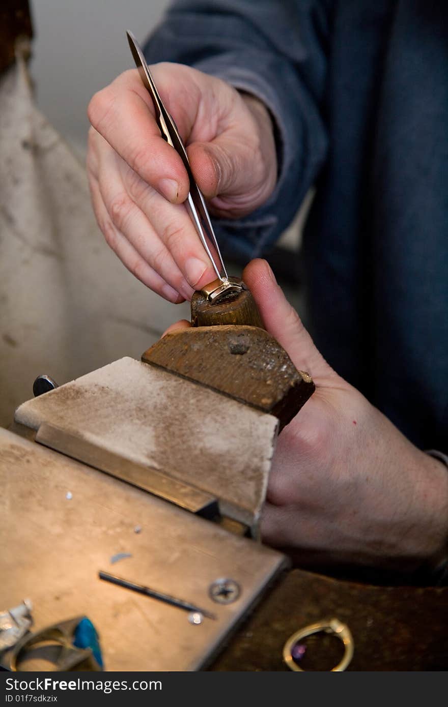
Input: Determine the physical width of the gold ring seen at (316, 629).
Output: 0.9 inches wide.
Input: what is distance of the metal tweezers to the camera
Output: 16.7 inches, roughly.
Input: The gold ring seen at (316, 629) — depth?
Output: 11.8 inches or so.
